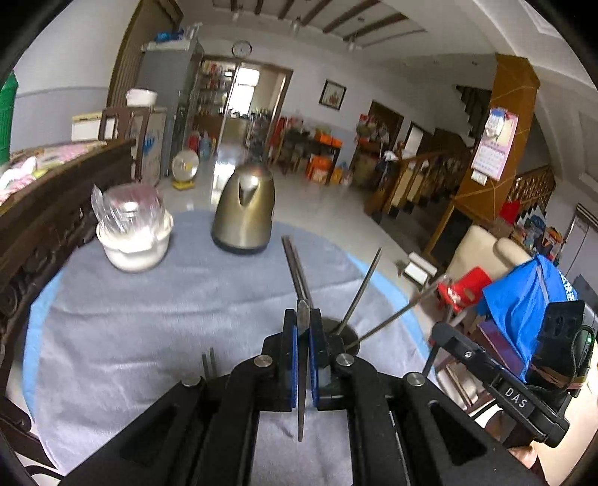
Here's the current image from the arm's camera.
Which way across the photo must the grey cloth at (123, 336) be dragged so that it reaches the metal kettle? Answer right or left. Right
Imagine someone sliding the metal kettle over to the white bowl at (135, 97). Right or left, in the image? Left
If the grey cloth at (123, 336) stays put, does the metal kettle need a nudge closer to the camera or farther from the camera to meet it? Closer
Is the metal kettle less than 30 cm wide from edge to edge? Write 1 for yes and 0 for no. 1
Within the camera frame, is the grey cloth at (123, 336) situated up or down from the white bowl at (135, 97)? Down
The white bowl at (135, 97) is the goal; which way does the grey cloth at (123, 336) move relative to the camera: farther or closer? Farther
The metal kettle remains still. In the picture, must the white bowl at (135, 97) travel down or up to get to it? Down
